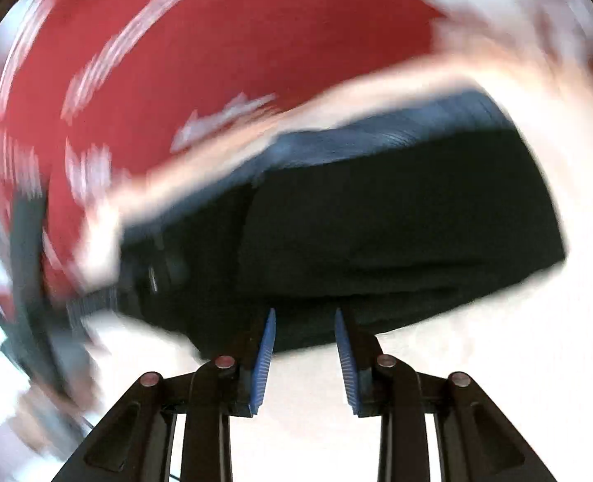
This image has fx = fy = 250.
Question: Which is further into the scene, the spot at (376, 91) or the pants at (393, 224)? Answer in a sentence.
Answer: The spot at (376, 91) is more distant.

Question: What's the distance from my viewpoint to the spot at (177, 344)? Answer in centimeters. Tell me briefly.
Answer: 29.2 cm.

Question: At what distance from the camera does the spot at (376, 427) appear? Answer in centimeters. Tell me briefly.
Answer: 16.3 cm.

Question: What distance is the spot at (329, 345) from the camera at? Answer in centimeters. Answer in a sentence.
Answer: It's roughly 20.3 cm from the lens.

